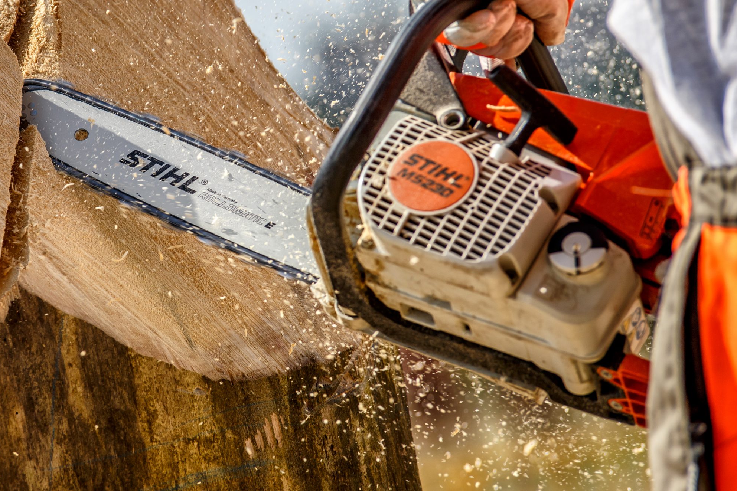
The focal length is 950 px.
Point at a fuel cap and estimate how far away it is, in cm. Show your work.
Position in the image: (577, 248)
Endpoints: (548, 257), (606, 240)
Size in pixels = sqrt((606 - 548)**2 + (257 - 240)**2) = 60 px
True size ~ 4.2 cm
Distance = focal length * true size / size in pixels = 950 * 4.2 / 60 = 66.5 cm
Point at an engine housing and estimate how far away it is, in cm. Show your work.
Position in the image: (487, 249)
Endpoints: (370, 157), (610, 343)
Size in pixels = sqrt((610 - 370)**2 + (343 - 157)**2) = 304 px
True size ~ 22.1 cm
Distance = focal length * true size / size in pixels = 950 * 22.1 / 304 = 69.1 cm
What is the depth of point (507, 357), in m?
0.735
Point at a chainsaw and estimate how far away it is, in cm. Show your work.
Position in the image: (431, 213)
Endpoints: (22, 114), (664, 266)
Size in pixels = sqrt((664 - 22)**2 + (266 - 114)**2) = 660 px
True size ~ 49.7 cm
Distance = focal length * true size / size in pixels = 950 * 49.7 / 660 = 71.5 cm
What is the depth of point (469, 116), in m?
0.767
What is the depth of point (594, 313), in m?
0.662
